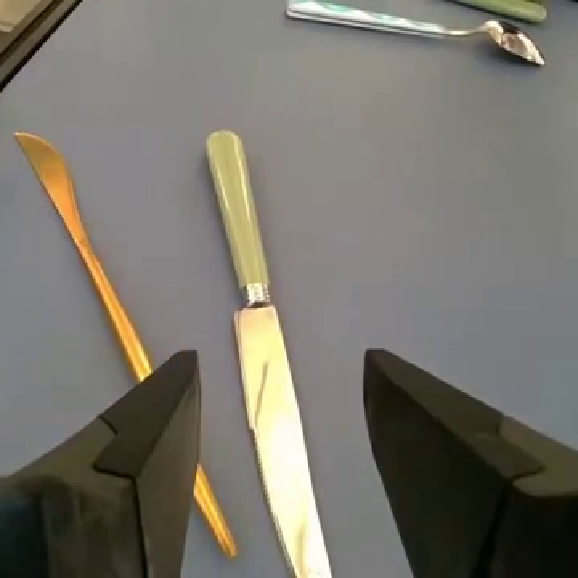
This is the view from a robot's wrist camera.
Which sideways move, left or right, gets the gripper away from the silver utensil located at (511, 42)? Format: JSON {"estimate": "left"}
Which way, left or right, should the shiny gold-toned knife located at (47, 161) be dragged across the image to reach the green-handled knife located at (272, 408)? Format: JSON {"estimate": "right"}
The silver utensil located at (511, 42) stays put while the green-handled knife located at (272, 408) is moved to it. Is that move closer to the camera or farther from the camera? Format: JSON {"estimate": "farther"}
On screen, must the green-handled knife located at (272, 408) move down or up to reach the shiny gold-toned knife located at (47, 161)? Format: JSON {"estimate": "up"}
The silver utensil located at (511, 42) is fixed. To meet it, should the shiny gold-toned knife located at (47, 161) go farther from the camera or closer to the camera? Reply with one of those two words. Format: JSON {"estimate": "farther"}
